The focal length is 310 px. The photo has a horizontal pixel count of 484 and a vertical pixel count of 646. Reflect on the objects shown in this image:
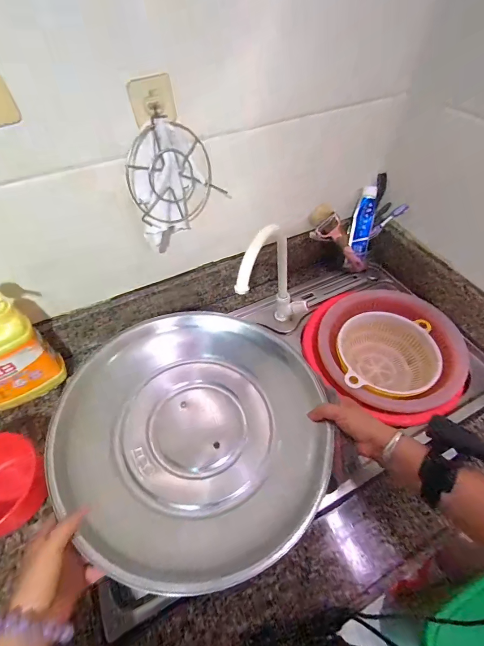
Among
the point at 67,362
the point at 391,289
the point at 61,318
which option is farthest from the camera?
the point at 391,289

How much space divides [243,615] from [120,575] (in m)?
0.19

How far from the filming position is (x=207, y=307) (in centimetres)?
75.8

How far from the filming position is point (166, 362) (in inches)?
21.80

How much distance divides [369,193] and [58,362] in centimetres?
76.9

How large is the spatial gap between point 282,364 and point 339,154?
0.41 metres

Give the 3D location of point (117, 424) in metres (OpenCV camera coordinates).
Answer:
(-0.195, 0.158, 0.488)

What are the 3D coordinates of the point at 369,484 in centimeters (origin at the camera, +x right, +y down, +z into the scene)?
(20.7, 26.1, 50.7)

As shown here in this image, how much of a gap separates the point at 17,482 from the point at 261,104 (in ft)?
2.54

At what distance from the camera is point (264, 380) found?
22.04 inches

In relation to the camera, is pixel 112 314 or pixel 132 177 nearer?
pixel 132 177

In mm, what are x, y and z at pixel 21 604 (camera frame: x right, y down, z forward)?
(-212, 271, 302)

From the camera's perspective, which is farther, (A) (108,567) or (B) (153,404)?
(B) (153,404)

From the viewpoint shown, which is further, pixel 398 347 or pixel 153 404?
pixel 398 347

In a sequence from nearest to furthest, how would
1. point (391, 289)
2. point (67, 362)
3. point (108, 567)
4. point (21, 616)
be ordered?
1. point (21, 616)
2. point (108, 567)
3. point (67, 362)
4. point (391, 289)

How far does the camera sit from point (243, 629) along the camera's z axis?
41.0 centimetres

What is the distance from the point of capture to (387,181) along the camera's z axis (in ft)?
2.39

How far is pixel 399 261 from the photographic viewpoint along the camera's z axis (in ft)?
2.53

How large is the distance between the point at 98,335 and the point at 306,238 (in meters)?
0.52

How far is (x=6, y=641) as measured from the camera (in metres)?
0.28

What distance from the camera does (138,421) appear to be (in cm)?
50.3

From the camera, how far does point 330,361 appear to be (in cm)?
66.0

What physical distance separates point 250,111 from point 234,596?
779 millimetres
